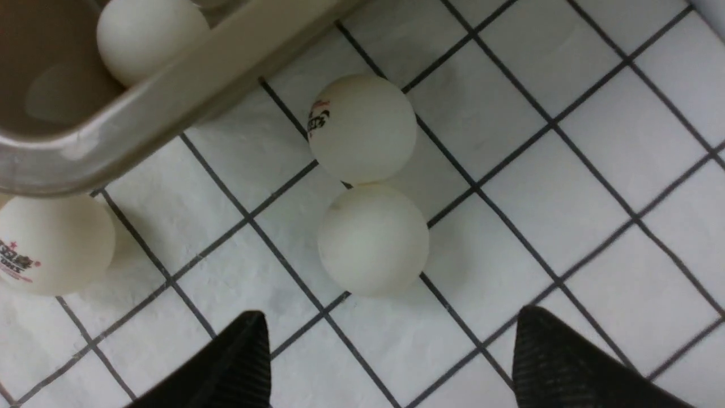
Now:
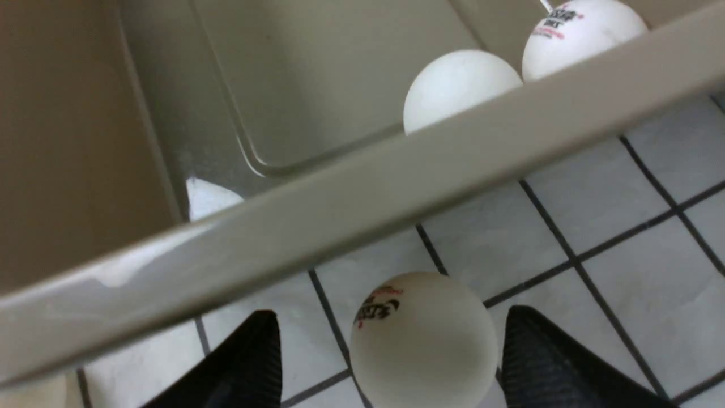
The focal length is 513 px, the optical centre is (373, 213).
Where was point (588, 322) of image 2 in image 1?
[488, 79]
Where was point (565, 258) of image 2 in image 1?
[465, 33]
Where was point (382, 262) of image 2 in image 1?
[323, 70]
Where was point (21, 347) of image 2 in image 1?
[102, 151]
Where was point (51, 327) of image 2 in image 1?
[116, 134]
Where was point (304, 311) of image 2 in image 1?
[272, 123]
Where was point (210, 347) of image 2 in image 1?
[208, 165]
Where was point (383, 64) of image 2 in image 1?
out of view
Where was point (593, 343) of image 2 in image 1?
[493, 94]
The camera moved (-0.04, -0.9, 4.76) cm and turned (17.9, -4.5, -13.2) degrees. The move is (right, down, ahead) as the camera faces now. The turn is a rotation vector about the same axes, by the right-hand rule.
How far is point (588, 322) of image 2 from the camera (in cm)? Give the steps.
Match in image 1: (488, 79)
Lens distortion: small
With the camera's turn undone = (488, 79) rotated by (-17.9, 4.5, 13.2) degrees = (537, 274)
Shift in x = 537 - 588 = -51 px
Pixels from centre = 537 - 373 = 164 px
Depth = (focal length * move right - pixels from centre * move ahead) / shift = (513 * (-0.04) - 164 * 4.76) / (-51) = (-20.52 - 780.64) / (-51) = -801.16 / (-51) = 15.7 cm
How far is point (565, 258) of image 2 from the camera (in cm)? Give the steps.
Match in image 1: (465, 33)
Lens distortion: small
With the camera's turn undone = (465, 33) rotated by (-17.9, 4.5, 13.2) degrees = (521, 226)
Shift in x = 521 - 565 = -44 px
Pixels from centre = 521 - 373 = 148 px
Depth = (focal length * move right - pixels from centre * move ahead) / shift = (513 * (-0.04) - 148 * 4.76) / (-44) = (-20.52 - 704.48) / (-44) = -725 / (-44) = 16.5 cm
